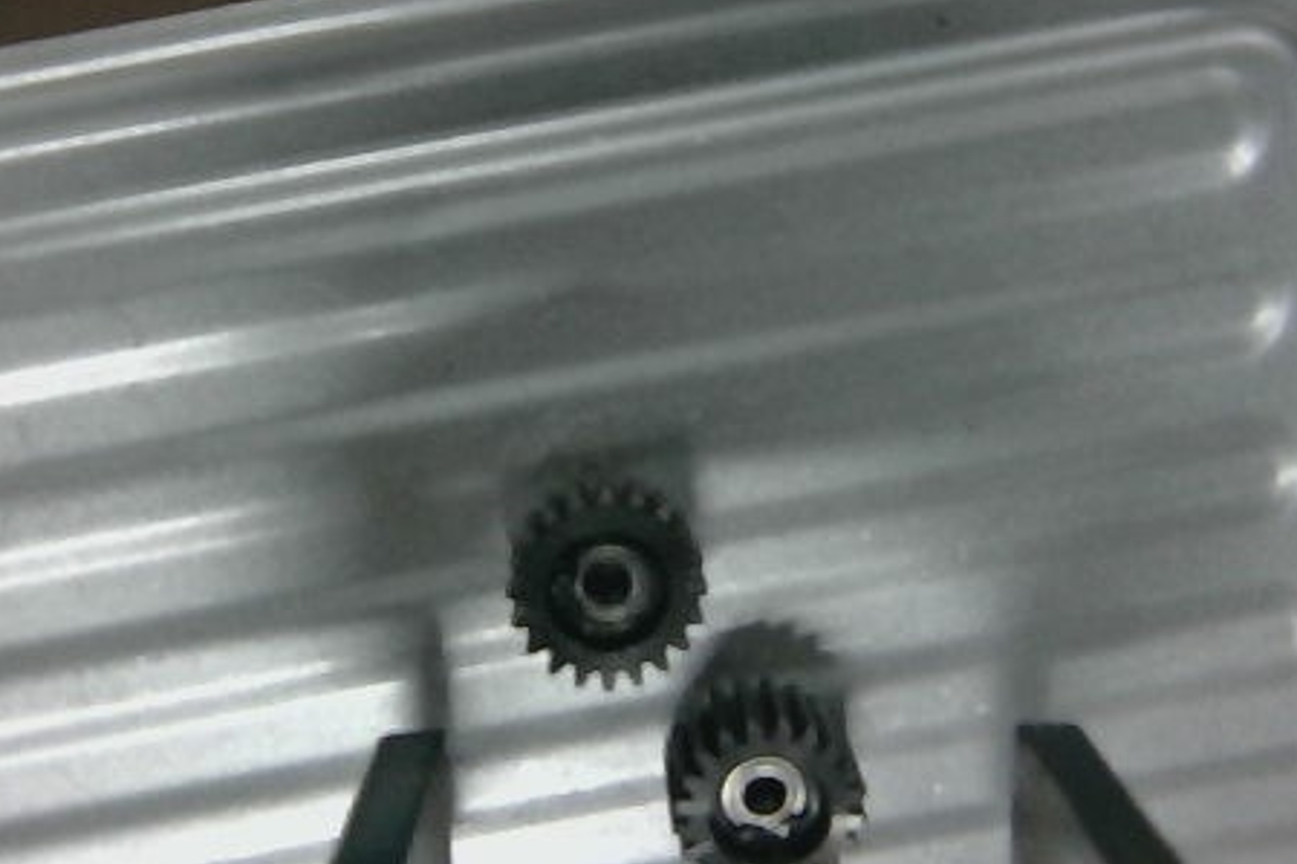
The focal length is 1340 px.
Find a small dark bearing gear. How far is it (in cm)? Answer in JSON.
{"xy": [605, 585], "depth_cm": 14.3}
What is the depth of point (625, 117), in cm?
14.6
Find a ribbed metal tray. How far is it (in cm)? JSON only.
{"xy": [1047, 235], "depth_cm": 15.1}
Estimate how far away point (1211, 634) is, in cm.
15.7
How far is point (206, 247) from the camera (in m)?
0.146
